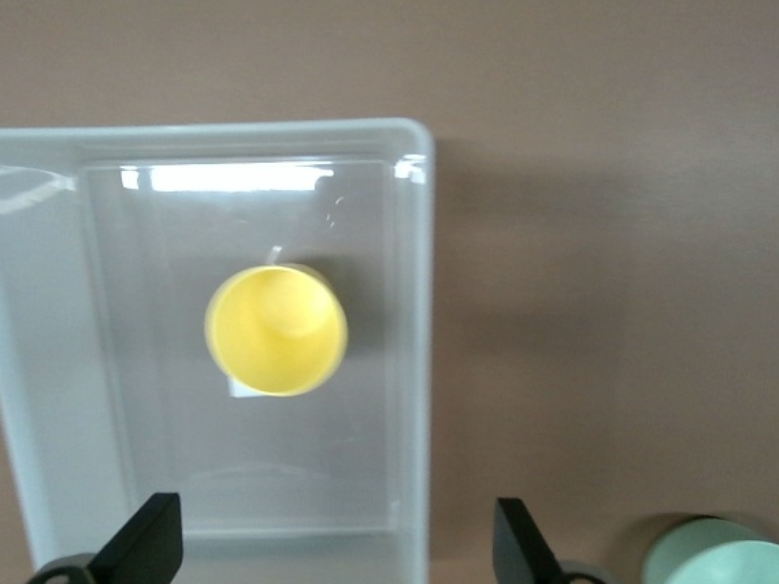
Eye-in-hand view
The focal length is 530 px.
is the cup at pixel column 275, row 322 over 60mm wide -> yes
Give me the depth of the cup at pixel column 275, row 322. -> 383mm
